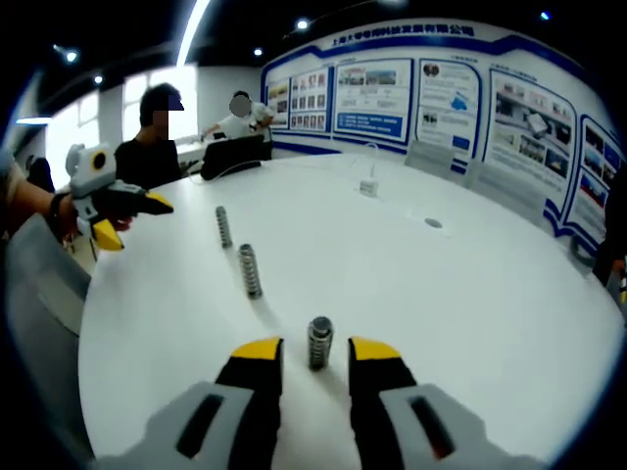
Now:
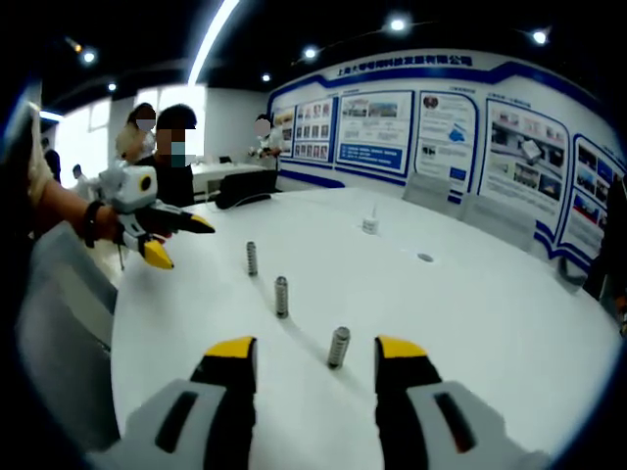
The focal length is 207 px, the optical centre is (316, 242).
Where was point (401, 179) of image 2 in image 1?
[401, 147]
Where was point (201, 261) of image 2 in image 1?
[174, 236]
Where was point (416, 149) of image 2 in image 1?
[417, 117]
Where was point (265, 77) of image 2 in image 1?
[257, 52]
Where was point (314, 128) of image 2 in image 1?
[310, 99]
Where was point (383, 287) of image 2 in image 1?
[385, 257]
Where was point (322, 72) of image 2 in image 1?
[316, 43]
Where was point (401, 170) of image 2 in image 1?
[401, 138]
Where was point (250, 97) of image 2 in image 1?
[242, 73]
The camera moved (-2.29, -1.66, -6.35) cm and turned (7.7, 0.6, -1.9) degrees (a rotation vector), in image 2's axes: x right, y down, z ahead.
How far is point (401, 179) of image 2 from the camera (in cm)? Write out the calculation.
Same point in image 1: (401, 147)
Lens distortion: too large to triangulate
Depth ≈ 216.0 cm
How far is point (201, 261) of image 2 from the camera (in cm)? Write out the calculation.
Same point in image 1: (174, 236)
Lens distortion: too large to triangulate
Depth ≈ 34.3 cm
